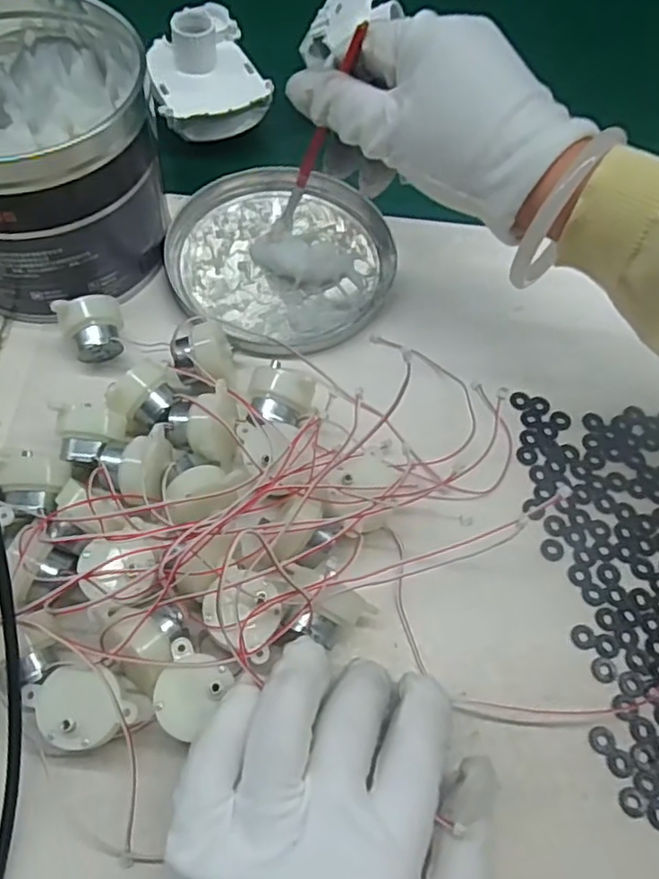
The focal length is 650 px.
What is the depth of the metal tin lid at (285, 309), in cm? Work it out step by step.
Opposite edges: (163, 258), (397, 258)
True size: about 13.6 cm
Apparent size = 397 - 163 = 234 px
Distance from the camera = focal length * true size / apparent size = 650 * 13.6 / 234 = 37.8 cm
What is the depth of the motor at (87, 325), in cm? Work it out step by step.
Opposite edges: (57, 323), (123, 323)
True size: about 3.4 cm
Apparent size = 123 - 57 = 66 px
Distance from the camera = focal length * true size / apparent size = 650 * 3.4 / 66 = 33.5 cm
